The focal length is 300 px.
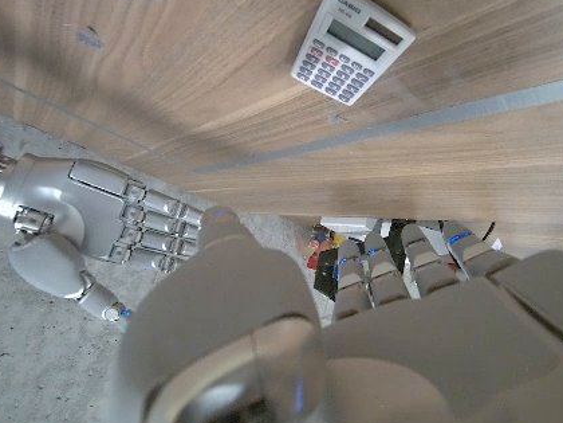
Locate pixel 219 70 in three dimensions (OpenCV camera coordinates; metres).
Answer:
(-0.052, -0.113, 0.279)

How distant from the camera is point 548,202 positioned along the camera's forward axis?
0.966ft

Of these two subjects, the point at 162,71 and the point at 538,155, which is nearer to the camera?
the point at 538,155

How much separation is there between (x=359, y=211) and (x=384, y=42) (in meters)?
0.395

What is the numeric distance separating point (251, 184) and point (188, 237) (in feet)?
0.871

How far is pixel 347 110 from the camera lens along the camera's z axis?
0.266 m

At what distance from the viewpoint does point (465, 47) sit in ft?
0.549

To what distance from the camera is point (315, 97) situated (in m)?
0.265

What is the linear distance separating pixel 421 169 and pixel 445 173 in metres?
0.027

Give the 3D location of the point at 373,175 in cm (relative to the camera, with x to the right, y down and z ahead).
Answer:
(12.3, -4.4, 38.0)

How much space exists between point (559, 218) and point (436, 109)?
255mm

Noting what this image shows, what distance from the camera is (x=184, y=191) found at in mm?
884

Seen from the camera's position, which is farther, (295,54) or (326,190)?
(326,190)

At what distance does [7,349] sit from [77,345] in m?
0.109

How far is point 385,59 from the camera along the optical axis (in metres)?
0.189

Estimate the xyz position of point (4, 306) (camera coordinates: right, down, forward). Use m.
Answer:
(-0.533, 0.175, 0.667)

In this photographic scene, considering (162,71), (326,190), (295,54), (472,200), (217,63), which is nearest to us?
(295,54)

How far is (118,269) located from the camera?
2.591ft

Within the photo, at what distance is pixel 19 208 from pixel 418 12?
35.8 cm

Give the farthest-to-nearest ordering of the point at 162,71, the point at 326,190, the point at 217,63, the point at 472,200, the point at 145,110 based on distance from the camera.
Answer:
the point at 326,190, the point at 145,110, the point at 472,200, the point at 162,71, the point at 217,63

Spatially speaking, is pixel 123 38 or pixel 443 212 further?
pixel 443 212

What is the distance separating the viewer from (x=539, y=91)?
174 mm

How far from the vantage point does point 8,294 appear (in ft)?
2.201
